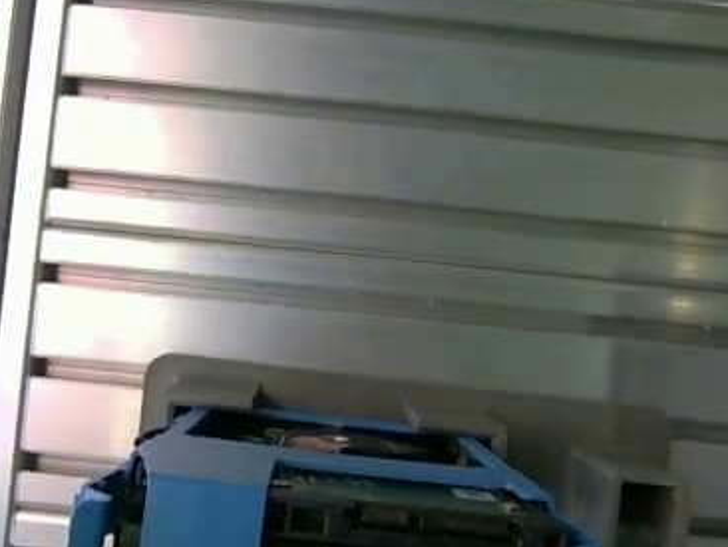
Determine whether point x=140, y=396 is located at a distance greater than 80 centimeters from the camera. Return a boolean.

False

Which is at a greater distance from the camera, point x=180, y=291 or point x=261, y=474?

I think point x=180, y=291.

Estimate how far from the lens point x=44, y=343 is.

Looks like 32.1 centimeters.

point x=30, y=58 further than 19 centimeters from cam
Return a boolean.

True

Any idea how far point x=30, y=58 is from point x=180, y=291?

Looks like 11.8 centimeters.

